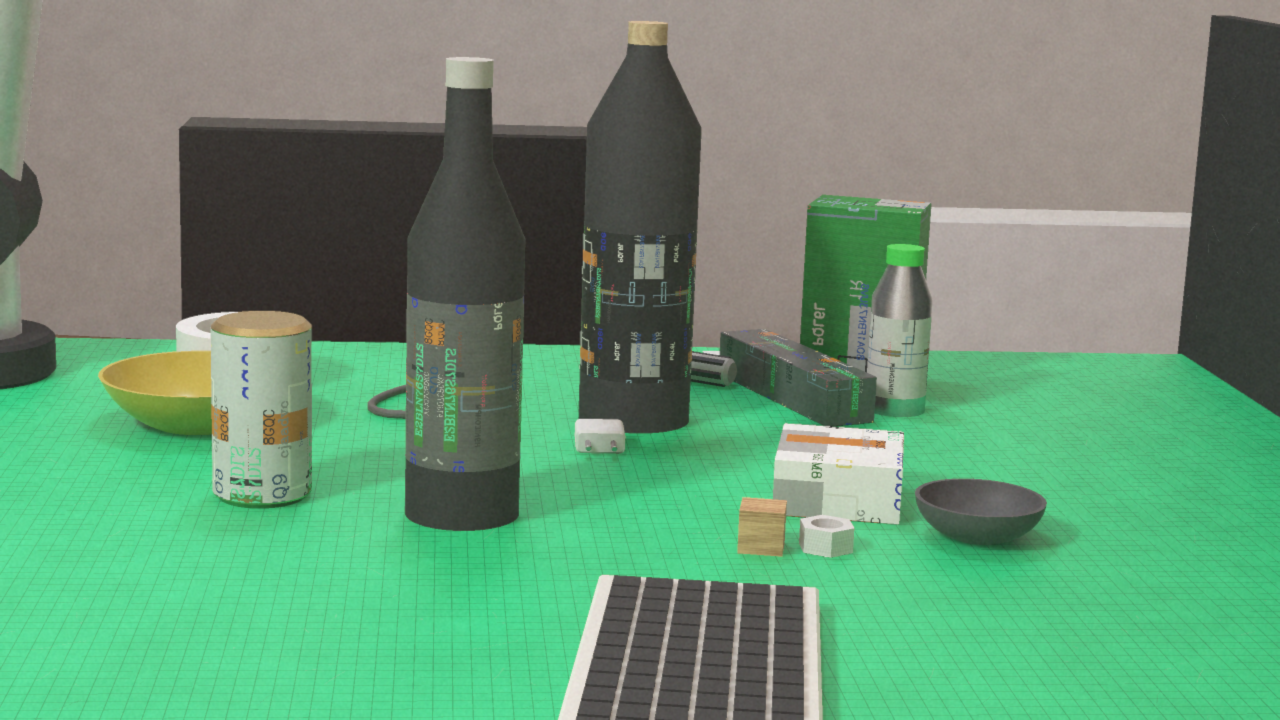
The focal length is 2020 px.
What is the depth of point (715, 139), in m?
4.440
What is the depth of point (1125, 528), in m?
1.370
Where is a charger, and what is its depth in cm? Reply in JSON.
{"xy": [599, 436], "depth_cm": 149.8}
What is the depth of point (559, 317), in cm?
303.6
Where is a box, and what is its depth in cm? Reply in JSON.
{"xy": [801, 377], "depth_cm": 162.9}
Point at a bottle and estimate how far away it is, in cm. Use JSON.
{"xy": [640, 243], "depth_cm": 152.7}
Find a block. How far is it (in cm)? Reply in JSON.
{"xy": [762, 526], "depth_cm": 128.3}
